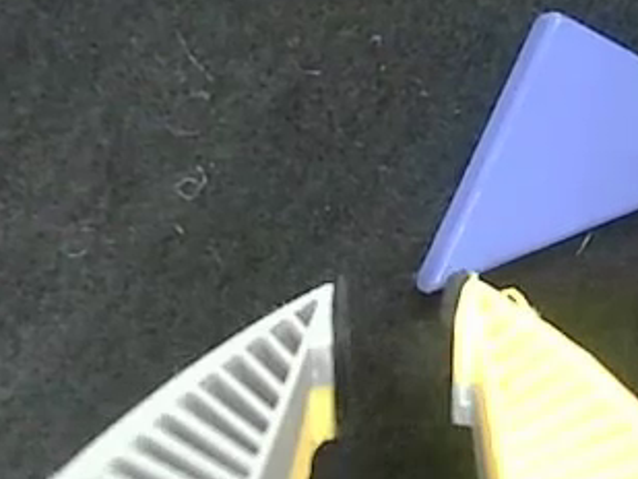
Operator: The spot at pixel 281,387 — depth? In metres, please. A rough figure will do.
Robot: 0.11 metres.
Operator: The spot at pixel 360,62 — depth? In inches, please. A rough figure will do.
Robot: 6 inches.
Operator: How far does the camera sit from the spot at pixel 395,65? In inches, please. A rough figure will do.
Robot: 6 inches.
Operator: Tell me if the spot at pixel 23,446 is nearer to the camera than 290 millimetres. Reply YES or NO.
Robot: YES.
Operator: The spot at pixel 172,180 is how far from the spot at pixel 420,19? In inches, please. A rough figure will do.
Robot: 2 inches.
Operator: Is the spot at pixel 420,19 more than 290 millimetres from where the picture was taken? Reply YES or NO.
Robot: NO.
